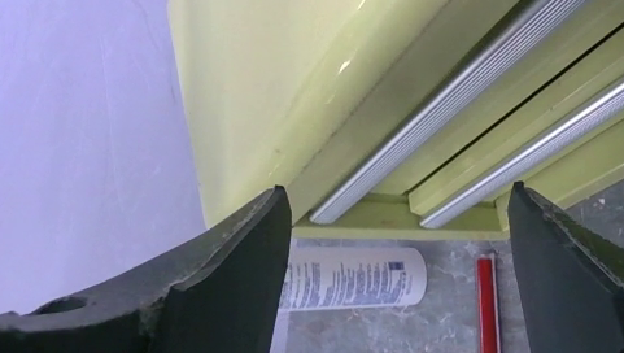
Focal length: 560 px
- Between the spot at (343, 201) and the spot at (352, 79), what's closest to the camera?
= spot at (352, 79)
- Between the spot at (360, 330) and the spot at (0, 112), what's closest to the camera?
= spot at (360, 330)
- Between the spot at (443, 114) and the spot at (123, 5), what's closest to the camera?
= spot at (443, 114)
- what depth is the spot at (57, 153) at
In mm, please. Just the number.
= 662
- how far apart the spot at (360, 330) and the spot at (0, 112)
In mm, please. Just the number.
= 437
- I'm wondering how far the spot at (352, 79) is from the spot at (123, 5). In mm, please. Just the number.
= 580
